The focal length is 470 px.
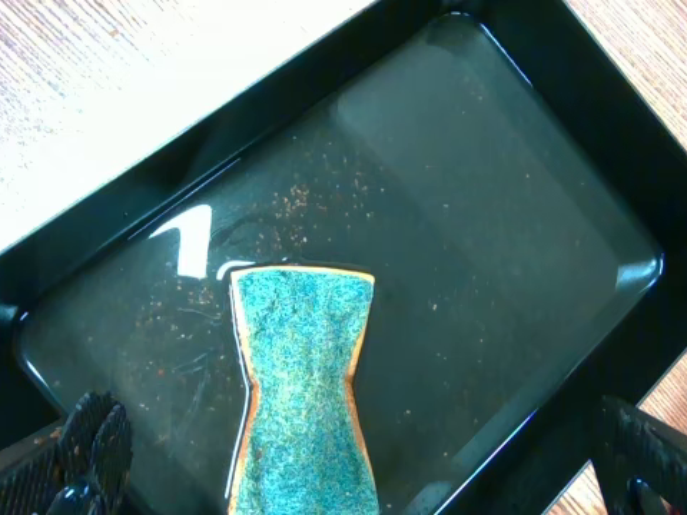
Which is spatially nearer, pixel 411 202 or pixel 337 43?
pixel 337 43

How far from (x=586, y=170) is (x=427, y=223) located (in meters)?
0.09

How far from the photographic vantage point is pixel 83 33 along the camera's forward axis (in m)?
0.20

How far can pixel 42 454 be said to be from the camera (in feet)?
0.24

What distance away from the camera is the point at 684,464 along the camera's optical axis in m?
0.07

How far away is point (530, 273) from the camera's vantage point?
0.22 metres

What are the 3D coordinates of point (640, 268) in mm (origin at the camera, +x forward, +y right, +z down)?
(225, 148, 5)

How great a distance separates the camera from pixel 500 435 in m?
0.20

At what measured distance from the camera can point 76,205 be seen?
15.4cm

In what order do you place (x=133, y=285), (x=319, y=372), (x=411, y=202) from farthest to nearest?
(x=411, y=202)
(x=133, y=285)
(x=319, y=372)

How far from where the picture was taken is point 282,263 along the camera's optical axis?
0.20 meters

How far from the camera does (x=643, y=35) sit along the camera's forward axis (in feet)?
0.83

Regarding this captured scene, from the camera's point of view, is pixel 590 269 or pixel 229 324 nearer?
pixel 229 324

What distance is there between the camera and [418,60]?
0.737 ft

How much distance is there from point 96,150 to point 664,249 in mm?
269

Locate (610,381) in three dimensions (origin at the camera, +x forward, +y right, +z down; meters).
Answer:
(0.190, 0.112, 0.052)

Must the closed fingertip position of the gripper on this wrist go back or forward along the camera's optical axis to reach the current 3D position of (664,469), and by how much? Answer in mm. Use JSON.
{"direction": "back", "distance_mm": 25}

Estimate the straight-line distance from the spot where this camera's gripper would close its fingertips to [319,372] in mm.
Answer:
73

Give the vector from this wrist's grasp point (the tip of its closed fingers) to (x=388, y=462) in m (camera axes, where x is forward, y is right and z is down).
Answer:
(0.100, 0.017, 0.053)

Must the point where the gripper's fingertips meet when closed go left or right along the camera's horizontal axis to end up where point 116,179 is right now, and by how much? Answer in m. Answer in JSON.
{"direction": "left", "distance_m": 0.078}

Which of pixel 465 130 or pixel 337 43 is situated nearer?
pixel 337 43

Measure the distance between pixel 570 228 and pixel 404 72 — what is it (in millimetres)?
111

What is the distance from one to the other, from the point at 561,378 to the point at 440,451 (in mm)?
67

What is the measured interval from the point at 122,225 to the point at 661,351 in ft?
0.73

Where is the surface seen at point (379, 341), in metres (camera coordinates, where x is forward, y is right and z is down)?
(0.202, 0.016, 0.036)

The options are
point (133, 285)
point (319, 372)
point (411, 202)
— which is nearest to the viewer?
point (319, 372)

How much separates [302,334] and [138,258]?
0.08 meters
